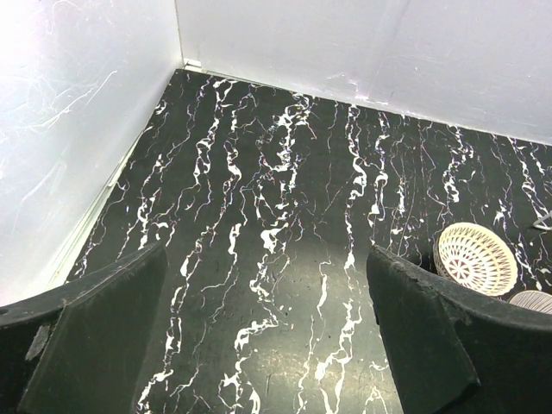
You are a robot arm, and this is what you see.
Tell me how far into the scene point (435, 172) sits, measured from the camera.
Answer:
Approx. 618 mm
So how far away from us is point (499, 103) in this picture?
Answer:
Approx. 650 mm
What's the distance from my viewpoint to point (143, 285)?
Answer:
Approx. 113 mm
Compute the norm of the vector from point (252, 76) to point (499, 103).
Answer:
Approx. 494 mm
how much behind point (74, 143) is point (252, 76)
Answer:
Approx. 250 mm
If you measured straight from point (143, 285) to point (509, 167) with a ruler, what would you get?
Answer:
Approx. 741 mm
